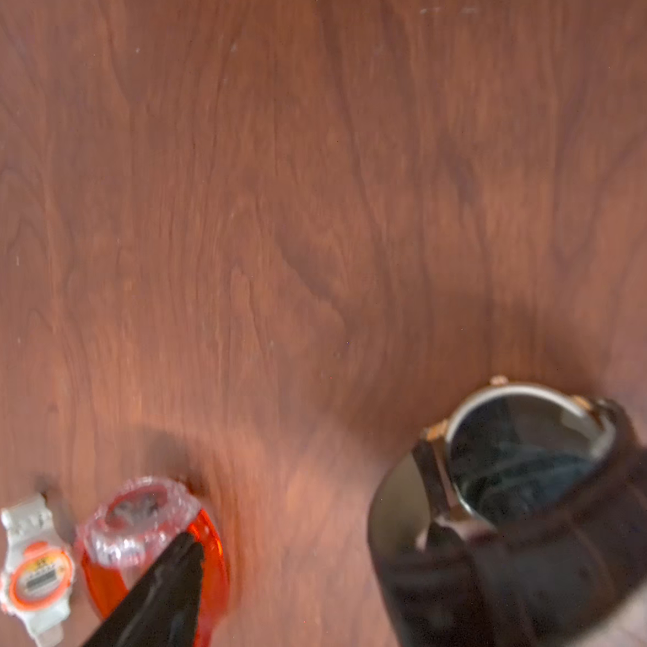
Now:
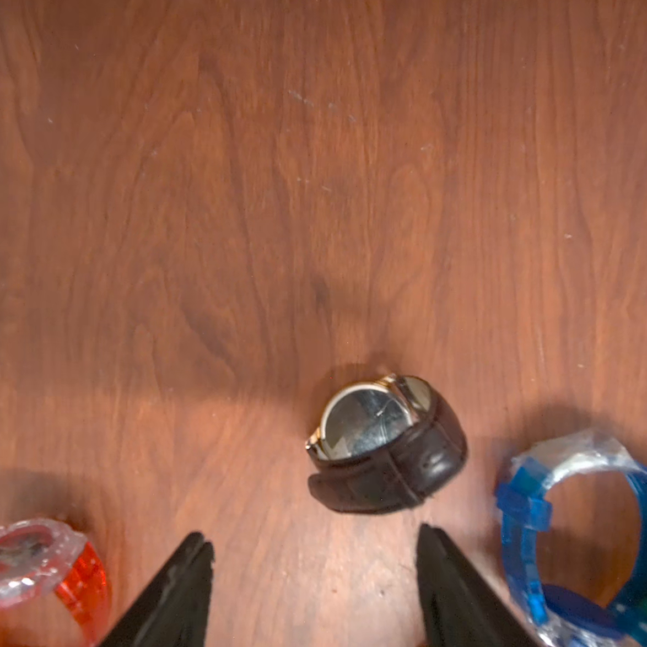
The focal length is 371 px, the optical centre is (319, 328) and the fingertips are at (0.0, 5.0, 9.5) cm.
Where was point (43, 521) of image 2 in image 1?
[164, 481]
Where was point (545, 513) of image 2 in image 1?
out of view
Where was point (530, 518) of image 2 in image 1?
out of view
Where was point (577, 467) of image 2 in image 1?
out of view
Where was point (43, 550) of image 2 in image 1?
[156, 512]
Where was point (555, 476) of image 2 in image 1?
out of view
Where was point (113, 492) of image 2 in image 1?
[224, 458]
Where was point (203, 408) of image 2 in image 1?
[308, 366]
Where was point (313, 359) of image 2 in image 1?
[454, 295]
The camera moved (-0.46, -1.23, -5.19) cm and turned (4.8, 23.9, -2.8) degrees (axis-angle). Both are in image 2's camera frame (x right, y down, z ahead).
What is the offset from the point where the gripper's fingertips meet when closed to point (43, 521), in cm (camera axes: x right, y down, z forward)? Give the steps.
In image 1: (164, 481)
Lens distortion: small
Without the rotation = (164, 481) rotated by (-4.8, -23.9, 2.8) degrees = (-102, 567)
Parallax in x = -102 − 43 = -145 px
Pixels from centre = -102 − 319 = -421 px
Depth = (focal length × move right − pixels from centre × move ahead) / parallax = (371 × (-0.46) − (-421) × (-5.19)) / (-145) = (-170.66 − 2184.99) / (-145) = -2355.65 / (-145) = 16.2 cm
Right of the camera ≈ -12.1 cm
Down from the camera ≈ 7.9 cm
From the fingertips = (right, down, depth) − fingertips = (-12.1, 7.9, 16.2) − (0.0, 5.0, 9.5) = (-12.1, 2.9, 6.7) cm
Would closing now pinch that exact spot? no
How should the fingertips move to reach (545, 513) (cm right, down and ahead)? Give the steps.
In image 1: out of view, so can't triangulate
Depth by eye ≈ 14.6 cm
Right of the camera ≈ 9.0 cm
Down from the camera ≈ 6.8 cm
From the fingertips = (right, down, depth) − fingertips = (9.0, 6.8, 14.6) − (0.0, 5.0, 9.5) = (9.0, 1.8, 5.1) cm
Would closing now pinch that exact spot? no
